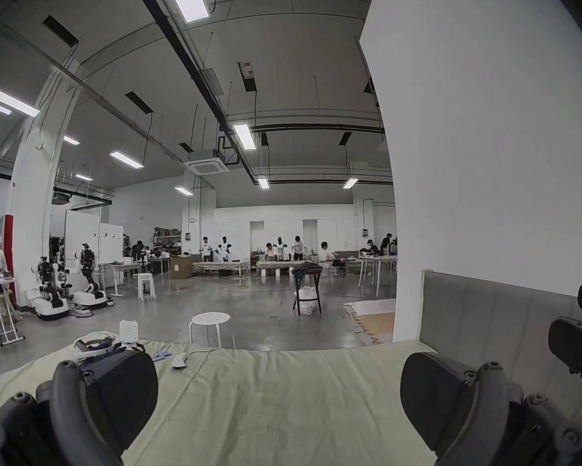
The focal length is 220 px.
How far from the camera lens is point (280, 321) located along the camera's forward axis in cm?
281.2

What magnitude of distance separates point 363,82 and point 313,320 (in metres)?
5.934

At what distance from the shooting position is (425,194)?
1.094 metres

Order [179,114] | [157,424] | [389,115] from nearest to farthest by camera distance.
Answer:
[157,424] → [389,115] → [179,114]

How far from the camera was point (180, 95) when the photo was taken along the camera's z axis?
15.605 feet

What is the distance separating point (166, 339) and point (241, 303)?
1.917 m

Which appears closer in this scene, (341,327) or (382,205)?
(341,327)

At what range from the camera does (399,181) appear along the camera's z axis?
1.424m

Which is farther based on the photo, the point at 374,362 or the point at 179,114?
the point at 179,114

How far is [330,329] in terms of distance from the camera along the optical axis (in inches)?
95.22

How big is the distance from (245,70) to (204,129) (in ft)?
10.250

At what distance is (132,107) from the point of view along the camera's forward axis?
4.609 m

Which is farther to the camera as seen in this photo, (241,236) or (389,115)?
(241,236)

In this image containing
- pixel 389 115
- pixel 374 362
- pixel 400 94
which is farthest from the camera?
pixel 389 115

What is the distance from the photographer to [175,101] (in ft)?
16.424

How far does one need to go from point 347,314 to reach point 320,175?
7.176 metres

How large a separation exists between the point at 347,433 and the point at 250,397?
349mm

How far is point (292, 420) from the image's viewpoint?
0.472 metres

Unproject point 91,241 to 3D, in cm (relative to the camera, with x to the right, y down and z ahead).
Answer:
(-459.0, 7.9, 357.7)

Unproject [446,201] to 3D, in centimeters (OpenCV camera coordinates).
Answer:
(77.9, -17.3, 90.1)

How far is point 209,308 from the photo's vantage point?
337.9cm

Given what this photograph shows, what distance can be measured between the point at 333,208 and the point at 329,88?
14.598 feet

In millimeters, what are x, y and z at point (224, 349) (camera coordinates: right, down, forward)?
(-337, 587, 954)
